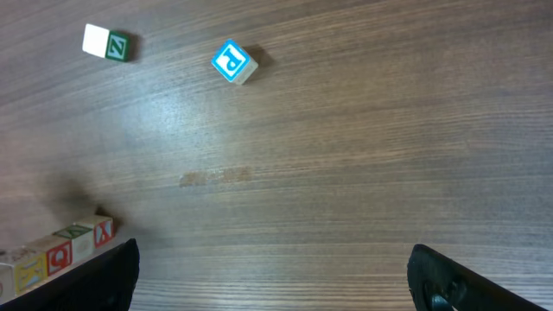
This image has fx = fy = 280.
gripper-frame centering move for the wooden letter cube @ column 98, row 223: 21.7 cm to the left / 14.8 cm down
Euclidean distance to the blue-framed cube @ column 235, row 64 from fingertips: 21.3 cm
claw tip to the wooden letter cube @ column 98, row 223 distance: 33.2 cm
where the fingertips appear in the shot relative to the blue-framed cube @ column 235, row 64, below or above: below
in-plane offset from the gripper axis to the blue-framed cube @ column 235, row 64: 3.8 cm to the left / 3.9 cm up
